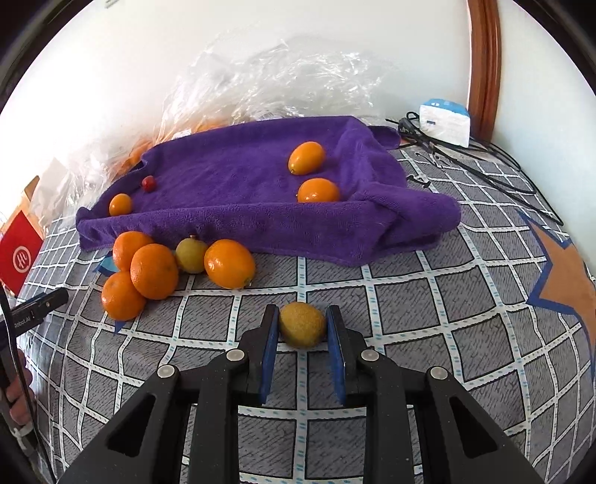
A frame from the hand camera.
From the lens, the small yellow-green fruit near (x=303, y=324) is about 11 cm away.
When the purple towel near (x=242, y=208) and the red berry near (x=148, y=182) are compared by distance to the camera, the closer is the purple towel.
The camera sees the white-blue box near (x=445, y=121) at a depth of 27 cm.
The estimated depth of the point at (x=351, y=241) from the camera is 14 cm.
The red berry near (x=148, y=182) and the purple towel near (x=242, y=208) are 20 cm apart.
The point at (x=138, y=257) is at a depth of 13 cm.
